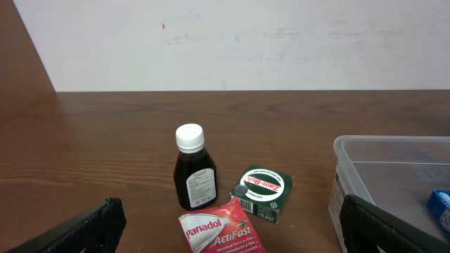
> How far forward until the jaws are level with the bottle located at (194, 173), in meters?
That'd be 0.137 meters.
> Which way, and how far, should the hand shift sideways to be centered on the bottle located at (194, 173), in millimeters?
Close to 37 millimeters to the left.
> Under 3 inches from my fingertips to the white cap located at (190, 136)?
No.
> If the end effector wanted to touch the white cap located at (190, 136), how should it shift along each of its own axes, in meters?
In the end effector's own frame, reaching the white cap located at (190, 136) takes a move of 0.039 meters to the left, 0.044 meters down and 0.143 meters forward.
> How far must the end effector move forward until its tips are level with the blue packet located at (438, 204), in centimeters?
12.2 centimeters from the fingertips.
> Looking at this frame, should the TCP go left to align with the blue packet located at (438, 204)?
No.
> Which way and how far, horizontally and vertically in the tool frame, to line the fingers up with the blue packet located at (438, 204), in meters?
The in-plane displacement from the gripper axis to the blue packet located at (438, 204) amounts to 0.239 meters to the right and 0.119 meters down.
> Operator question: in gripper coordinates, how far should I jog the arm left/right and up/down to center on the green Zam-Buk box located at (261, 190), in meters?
Move 0.043 meters to the right and 0.123 meters down.
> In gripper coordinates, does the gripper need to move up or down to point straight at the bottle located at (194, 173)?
For pointing at the bottle located at (194, 173), the required vertical shift in the tool frame is down.
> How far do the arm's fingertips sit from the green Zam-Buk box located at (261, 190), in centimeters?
Close to 19.8 centimeters.
